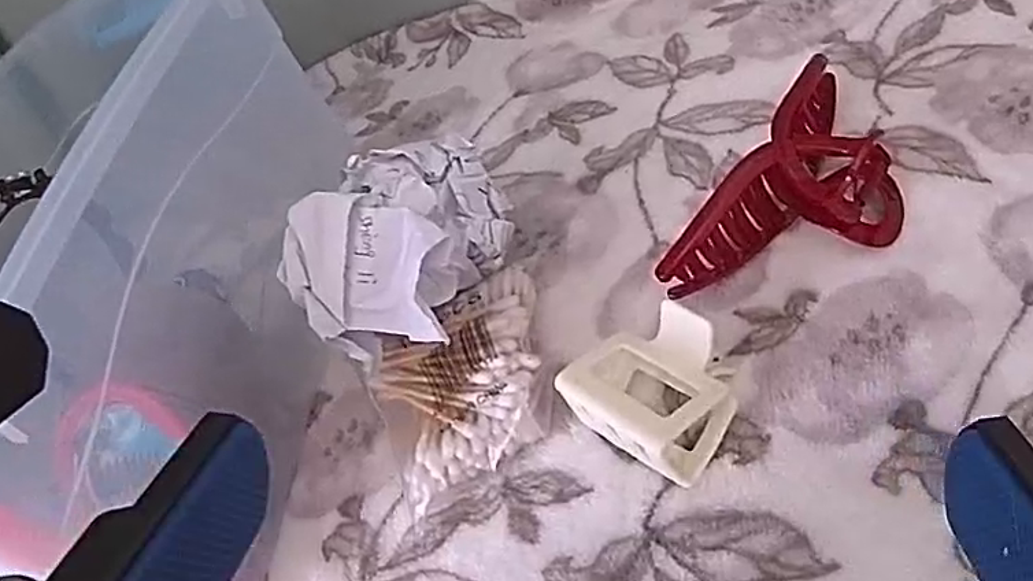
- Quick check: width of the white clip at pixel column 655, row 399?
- 5.1 cm
